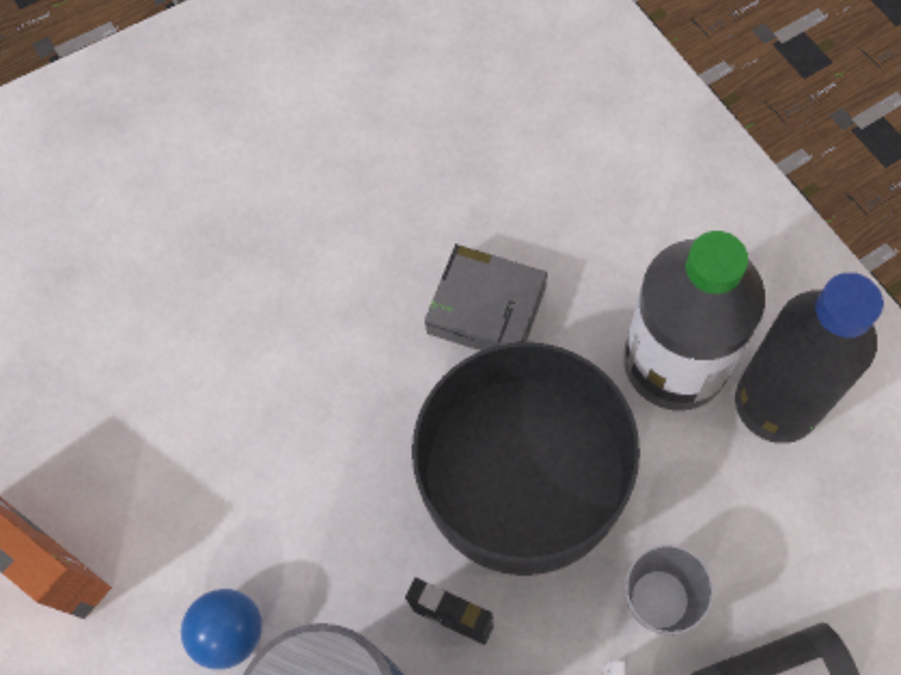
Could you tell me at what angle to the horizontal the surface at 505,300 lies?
about 0°
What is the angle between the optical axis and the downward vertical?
about 23°
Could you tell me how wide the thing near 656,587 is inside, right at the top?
about 4.5 centimeters
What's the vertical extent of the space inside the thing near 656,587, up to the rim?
about 4.0 centimeters
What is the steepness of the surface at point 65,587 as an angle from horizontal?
about 89°
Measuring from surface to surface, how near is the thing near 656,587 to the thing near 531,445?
about 2.1 centimeters
